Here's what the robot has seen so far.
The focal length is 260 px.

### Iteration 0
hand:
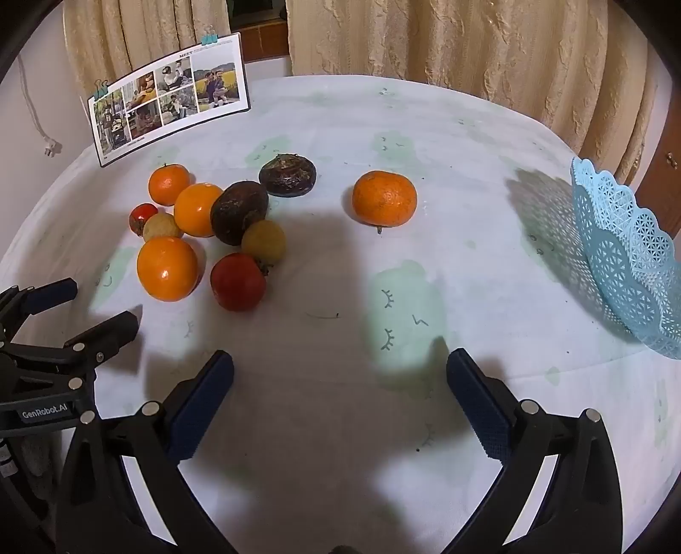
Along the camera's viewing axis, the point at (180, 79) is 10.4 inches out.
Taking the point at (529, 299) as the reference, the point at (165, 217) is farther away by 0.8 inches.

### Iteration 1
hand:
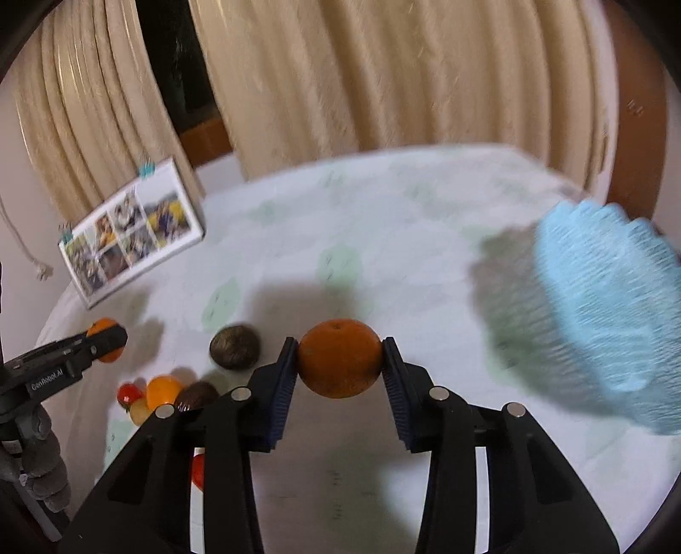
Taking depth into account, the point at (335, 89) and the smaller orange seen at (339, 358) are 26.7 inches apart.
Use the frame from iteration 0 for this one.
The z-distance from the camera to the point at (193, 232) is 5.9 inches.
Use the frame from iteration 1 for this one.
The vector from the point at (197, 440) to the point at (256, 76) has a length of 27.5 inches.
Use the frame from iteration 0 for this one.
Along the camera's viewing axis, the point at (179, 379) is 4.3 inches out.
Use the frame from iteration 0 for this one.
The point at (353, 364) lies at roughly 4.5 inches from the camera.
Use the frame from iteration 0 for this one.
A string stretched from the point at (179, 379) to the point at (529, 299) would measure 8.0 inches.
